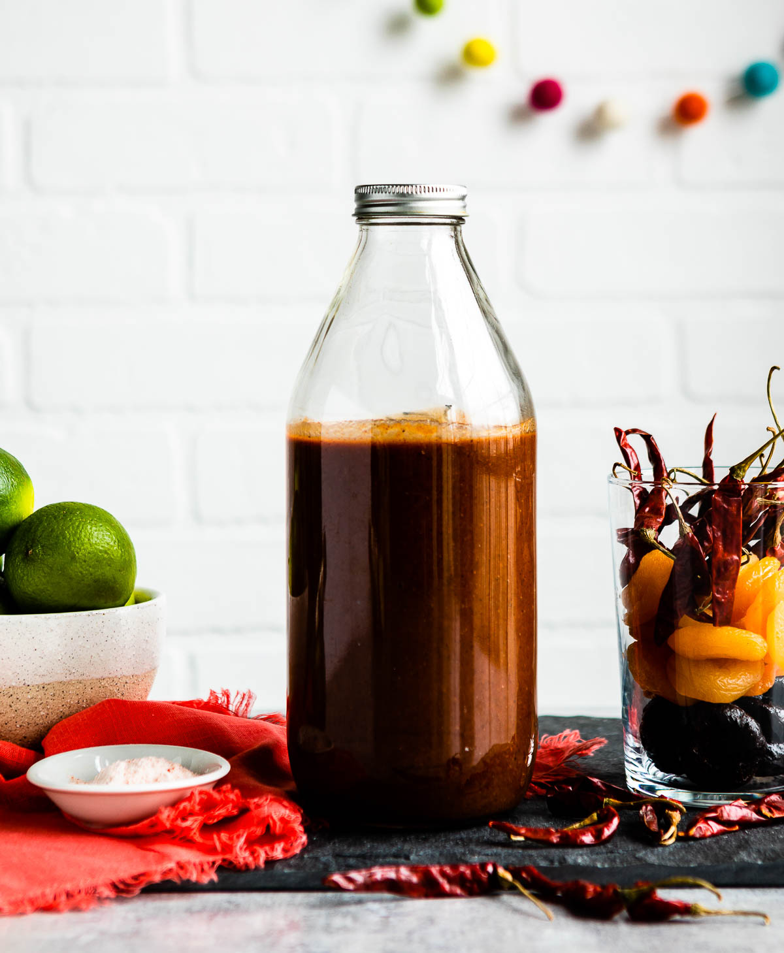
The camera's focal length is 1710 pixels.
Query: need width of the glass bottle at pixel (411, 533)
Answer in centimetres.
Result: 9.2 cm.
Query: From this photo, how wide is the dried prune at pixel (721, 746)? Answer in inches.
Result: 1.2 in.
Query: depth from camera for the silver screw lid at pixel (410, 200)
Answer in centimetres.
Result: 65.3 cm.
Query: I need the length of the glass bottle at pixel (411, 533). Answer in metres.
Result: 0.244 m.
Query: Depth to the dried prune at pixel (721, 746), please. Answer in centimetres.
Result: 66.3 cm.
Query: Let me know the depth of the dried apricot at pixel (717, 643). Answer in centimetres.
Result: 65.0 cm.
